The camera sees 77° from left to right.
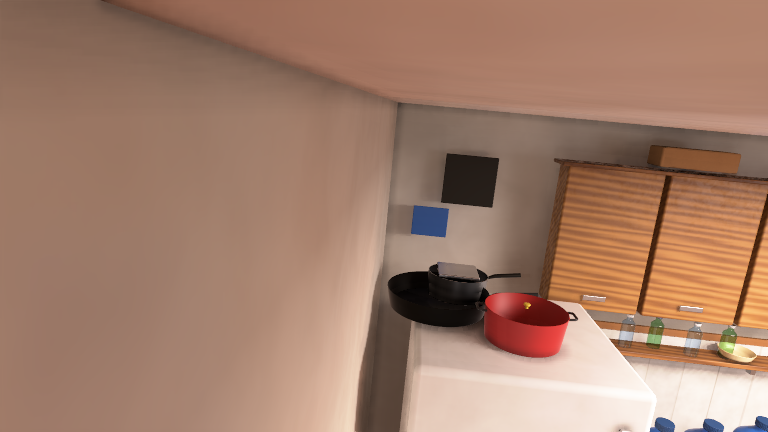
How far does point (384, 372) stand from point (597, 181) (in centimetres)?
172.6

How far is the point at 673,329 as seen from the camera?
2.82m

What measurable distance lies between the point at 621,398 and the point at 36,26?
1.96 meters

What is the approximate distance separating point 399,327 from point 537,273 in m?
0.90

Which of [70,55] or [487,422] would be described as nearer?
[70,55]

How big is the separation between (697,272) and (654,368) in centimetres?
69.5

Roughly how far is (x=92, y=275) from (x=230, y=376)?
0.21m

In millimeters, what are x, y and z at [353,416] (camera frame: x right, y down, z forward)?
(-112, 736, 1782)

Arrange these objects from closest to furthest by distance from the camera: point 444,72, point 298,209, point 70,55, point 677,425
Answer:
1. point 70,55
2. point 444,72
3. point 298,209
4. point 677,425

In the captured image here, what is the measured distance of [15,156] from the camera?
152 mm

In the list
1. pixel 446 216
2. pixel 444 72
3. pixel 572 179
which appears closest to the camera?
pixel 444 72

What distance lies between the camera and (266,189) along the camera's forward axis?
1.375 feet

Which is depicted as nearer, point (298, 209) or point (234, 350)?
point (234, 350)

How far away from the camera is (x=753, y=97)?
34.2 cm

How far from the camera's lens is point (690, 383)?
2.87 m

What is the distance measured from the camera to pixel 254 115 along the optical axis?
1.210ft

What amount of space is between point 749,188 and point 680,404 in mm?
1355

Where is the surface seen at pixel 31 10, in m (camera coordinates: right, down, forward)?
(-0.110, -0.064, 0.152)

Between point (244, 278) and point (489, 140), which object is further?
point (489, 140)

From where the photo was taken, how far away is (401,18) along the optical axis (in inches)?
6.45

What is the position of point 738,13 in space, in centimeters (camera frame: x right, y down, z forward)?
(8.5, -4.9, 11.7)

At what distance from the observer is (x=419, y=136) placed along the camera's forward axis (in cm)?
277.9

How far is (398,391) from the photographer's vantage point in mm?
3135
